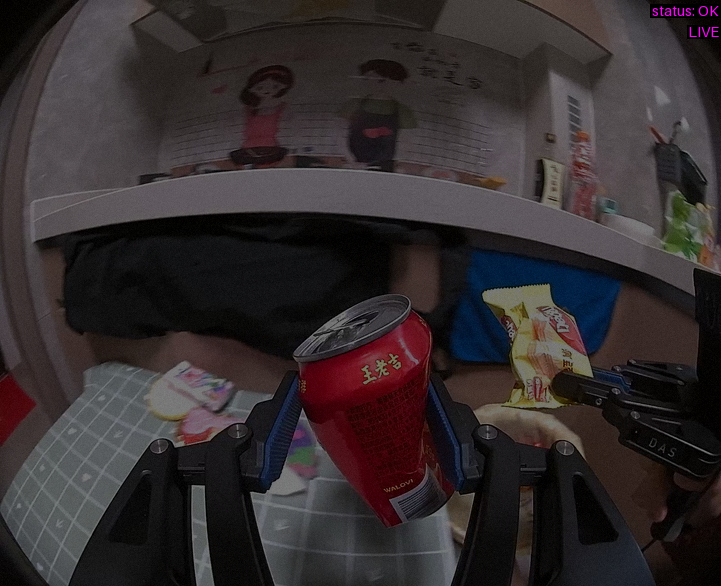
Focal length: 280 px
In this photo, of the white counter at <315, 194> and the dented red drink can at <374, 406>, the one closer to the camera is the dented red drink can.
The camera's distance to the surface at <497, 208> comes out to 11.7 inches.
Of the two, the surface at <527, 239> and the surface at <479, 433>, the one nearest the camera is the surface at <479, 433>.
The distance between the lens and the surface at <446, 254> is 12.9 inches.
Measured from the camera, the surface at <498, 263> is 13.3 inches away.
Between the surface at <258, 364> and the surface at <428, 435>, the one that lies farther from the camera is the surface at <258, 364>.
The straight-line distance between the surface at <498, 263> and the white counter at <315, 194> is 9.8 inches.
